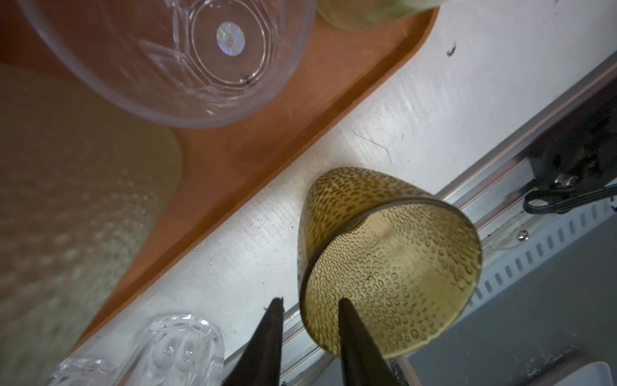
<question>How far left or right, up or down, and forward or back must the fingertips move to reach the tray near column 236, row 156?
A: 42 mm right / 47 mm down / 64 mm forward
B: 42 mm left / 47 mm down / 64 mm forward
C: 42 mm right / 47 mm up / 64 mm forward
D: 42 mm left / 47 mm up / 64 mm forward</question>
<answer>D: 42 mm left / 47 mm up / 64 mm forward</answer>
